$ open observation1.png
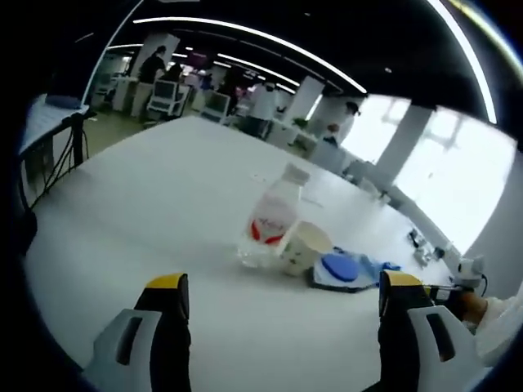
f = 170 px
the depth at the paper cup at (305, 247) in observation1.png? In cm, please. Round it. 25 cm
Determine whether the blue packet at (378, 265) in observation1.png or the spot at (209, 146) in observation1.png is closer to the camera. the blue packet at (378, 265) in observation1.png
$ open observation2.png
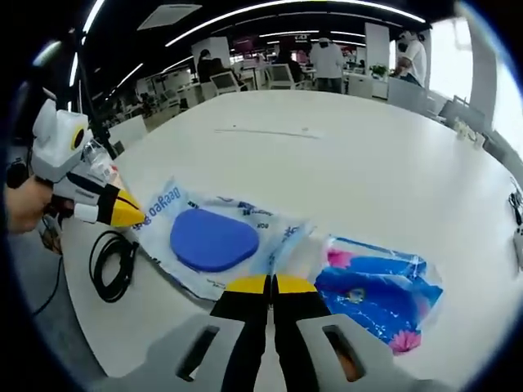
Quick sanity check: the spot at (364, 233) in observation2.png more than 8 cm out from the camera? yes
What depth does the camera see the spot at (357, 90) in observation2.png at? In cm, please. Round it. 206 cm
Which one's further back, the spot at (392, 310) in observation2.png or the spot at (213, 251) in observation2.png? the spot at (213, 251) in observation2.png
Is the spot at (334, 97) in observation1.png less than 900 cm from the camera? yes
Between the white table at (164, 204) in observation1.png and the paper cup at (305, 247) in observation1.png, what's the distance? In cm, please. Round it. 27 cm
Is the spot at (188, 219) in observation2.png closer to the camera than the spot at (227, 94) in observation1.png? yes
